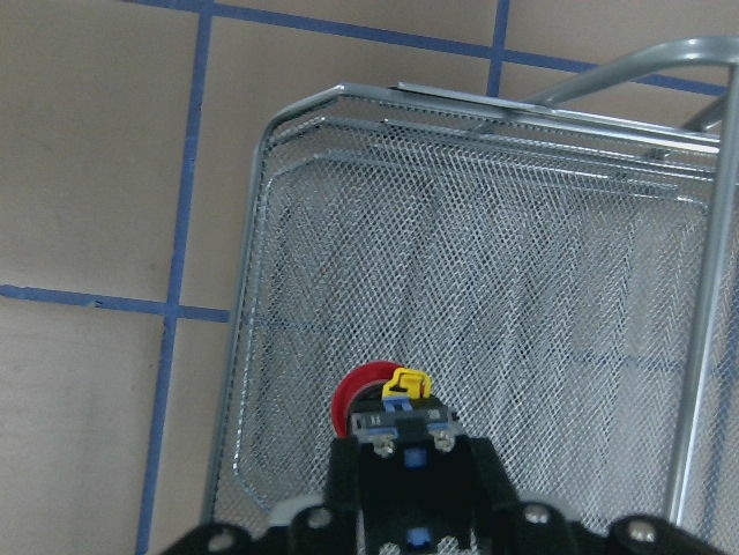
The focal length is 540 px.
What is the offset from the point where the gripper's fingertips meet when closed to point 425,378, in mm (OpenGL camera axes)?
(6, 24, -21)

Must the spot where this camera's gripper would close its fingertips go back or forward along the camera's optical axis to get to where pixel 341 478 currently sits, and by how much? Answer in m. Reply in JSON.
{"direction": "back", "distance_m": 0.027}

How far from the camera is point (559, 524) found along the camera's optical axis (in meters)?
0.109

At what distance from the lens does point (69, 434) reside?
1.387ft

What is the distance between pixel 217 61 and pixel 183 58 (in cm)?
2.7

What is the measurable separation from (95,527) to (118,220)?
0.245 meters

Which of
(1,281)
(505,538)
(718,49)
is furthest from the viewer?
(1,281)

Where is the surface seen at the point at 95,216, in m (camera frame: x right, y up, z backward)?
(-0.216, 0.048, -0.420)

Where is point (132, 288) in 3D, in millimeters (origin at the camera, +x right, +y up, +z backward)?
(-189, -9, -424)

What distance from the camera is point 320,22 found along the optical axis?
1.416 feet

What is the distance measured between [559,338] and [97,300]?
0.373 m

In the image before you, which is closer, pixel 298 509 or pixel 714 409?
pixel 298 509

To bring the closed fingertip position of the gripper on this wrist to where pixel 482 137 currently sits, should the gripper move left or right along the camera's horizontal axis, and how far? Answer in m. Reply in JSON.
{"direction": "right", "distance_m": 0.056}

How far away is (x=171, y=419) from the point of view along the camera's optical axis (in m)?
0.430

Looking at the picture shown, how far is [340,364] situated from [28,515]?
0.273 metres

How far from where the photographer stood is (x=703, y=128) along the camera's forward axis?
0.876 ft

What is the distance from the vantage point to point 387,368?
0.662ft

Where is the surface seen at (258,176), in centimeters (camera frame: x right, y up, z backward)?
(-6.0, 5.4, -28.5)

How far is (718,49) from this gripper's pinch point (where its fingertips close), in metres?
0.188

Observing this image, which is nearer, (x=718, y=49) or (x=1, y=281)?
(x=718, y=49)

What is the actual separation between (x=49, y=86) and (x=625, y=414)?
0.534 meters

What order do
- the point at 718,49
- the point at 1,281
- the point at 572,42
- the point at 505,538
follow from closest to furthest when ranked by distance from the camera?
the point at 505,538, the point at 718,49, the point at 1,281, the point at 572,42

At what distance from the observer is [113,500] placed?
1.401 feet

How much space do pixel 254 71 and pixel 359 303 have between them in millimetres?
203

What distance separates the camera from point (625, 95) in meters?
0.456

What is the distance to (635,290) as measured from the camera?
0.450 meters

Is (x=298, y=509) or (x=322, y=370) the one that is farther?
(x=322, y=370)
